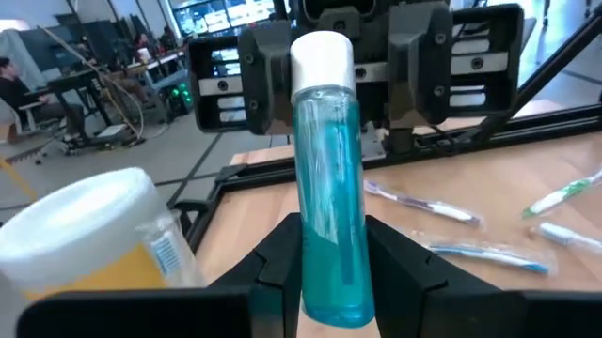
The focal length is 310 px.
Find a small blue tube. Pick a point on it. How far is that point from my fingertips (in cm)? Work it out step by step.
Where the fingertips would meet: pixel (331, 225), depth ≈ 11.0 cm
Small blue tube: pixel (328, 189), depth ≈ 9.4 cm
Forward = object depth − fingertip depth = 9.4 − 11.0 = -1.6 cm
Right of the fingertips ≈ -0.2 cm
Down from the fingertips ≈ -1.4 cm
Total distance = √(forward² + right² + down²) = √((-1.6)² + (-0.2)² + (-1.4)²) = 2.1 cm
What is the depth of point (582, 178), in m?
0.428
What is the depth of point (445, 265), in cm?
6.9
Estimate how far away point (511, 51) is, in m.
0.155
